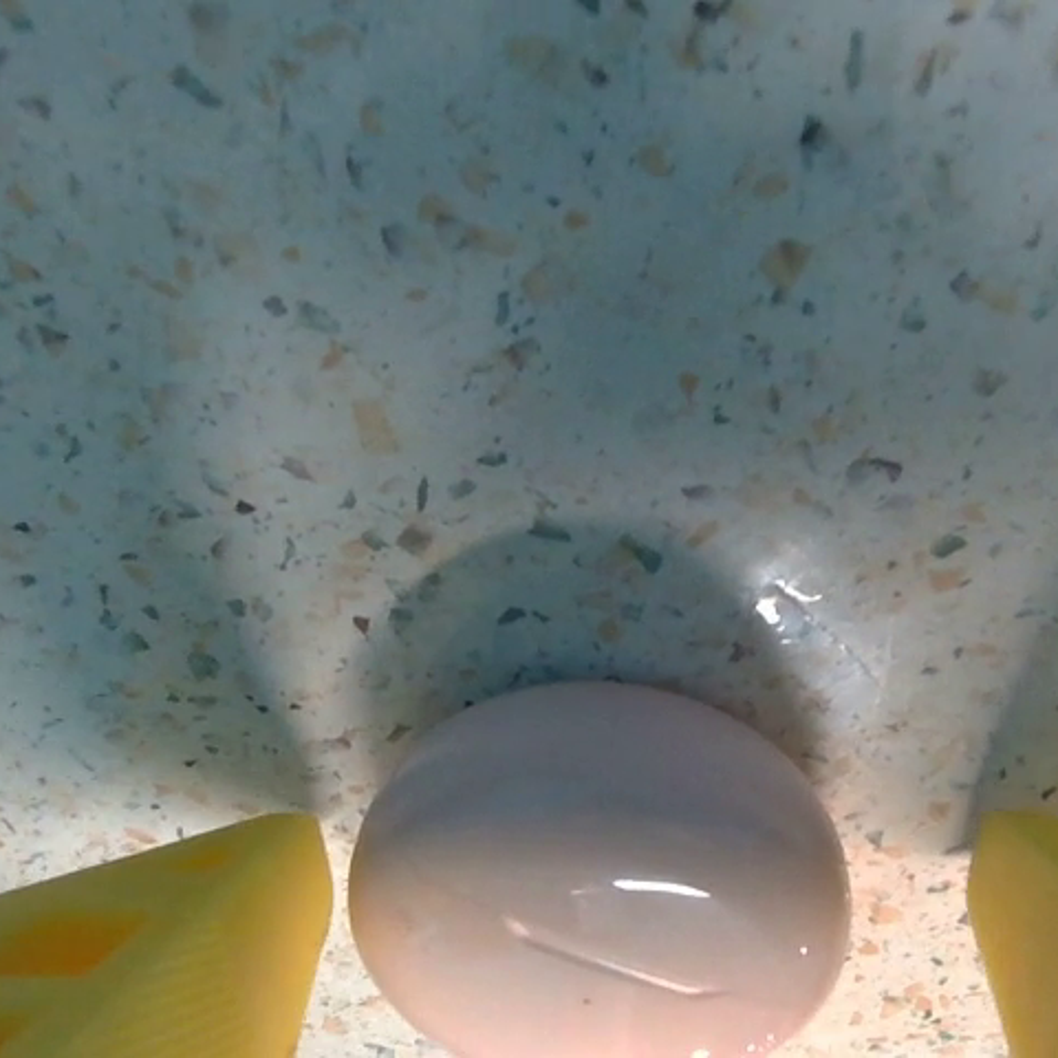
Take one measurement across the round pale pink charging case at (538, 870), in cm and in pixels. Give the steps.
Real size: about 4.6 cm
Edge pixels: (353, 870), (843, 870)
Size in the image = 843 - 353 = 490 px
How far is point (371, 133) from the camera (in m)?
0.063
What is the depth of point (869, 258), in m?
0.065
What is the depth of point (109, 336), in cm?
7.2
